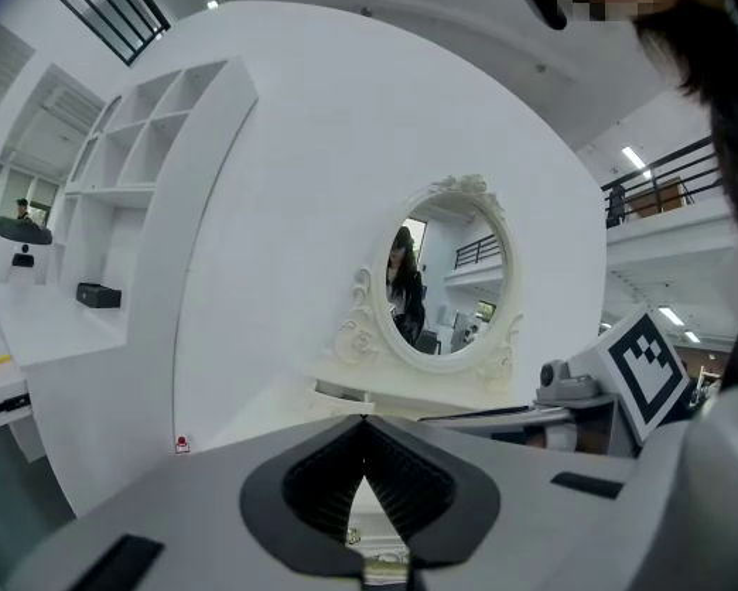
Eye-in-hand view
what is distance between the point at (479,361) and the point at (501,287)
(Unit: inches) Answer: 11.4 in
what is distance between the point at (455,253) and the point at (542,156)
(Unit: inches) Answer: 28.6 in
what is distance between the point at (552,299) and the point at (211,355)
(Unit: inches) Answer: 54.8 in
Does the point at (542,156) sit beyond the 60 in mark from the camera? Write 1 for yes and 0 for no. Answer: 0
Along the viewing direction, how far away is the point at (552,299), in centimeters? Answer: 71.9 cm
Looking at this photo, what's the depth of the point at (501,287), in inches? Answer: 28.8 in
